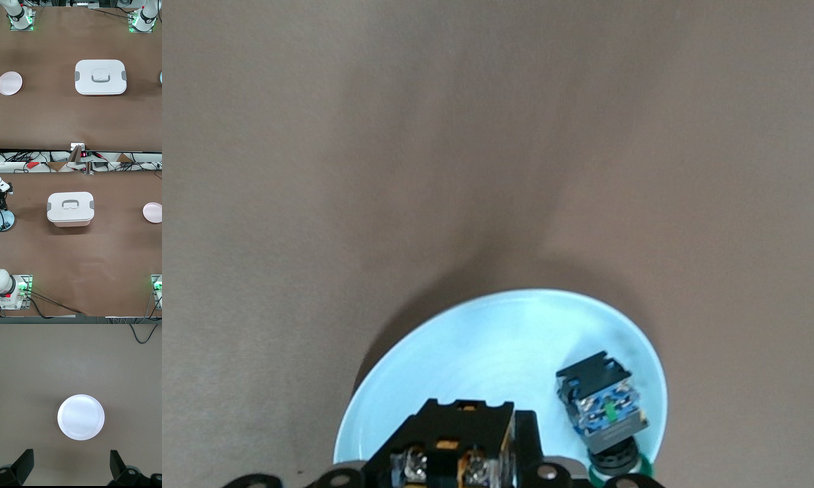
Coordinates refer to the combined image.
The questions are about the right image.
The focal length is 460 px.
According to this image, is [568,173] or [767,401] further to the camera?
[767,401]

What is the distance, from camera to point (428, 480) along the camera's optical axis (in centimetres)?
11.5

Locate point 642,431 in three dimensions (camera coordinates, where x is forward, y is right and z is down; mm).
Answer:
(267, 92, 111)

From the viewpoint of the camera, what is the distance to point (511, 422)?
135mm

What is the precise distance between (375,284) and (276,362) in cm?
6.0

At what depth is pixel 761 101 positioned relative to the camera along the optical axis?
244mm

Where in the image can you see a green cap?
[643,467]

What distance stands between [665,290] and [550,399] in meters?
0.090

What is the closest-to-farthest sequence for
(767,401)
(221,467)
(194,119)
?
(194,119) → (221,467) → (767,401)

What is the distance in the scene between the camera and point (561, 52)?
21.2 cm

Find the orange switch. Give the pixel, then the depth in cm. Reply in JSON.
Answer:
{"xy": [451, 455], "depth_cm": 11.4}

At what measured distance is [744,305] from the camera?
27.9 centimetres

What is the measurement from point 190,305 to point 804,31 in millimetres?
326

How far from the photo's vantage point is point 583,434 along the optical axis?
0.239m

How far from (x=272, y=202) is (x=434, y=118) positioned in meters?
0.078

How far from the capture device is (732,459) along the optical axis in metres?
0.315

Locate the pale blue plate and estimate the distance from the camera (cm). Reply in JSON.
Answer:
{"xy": [483, 353], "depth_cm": 23.8}

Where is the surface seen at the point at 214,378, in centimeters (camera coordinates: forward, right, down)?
(21.1, -12.5, 6.2)

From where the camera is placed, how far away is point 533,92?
21.3cm

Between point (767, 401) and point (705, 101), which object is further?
point (767, 401)
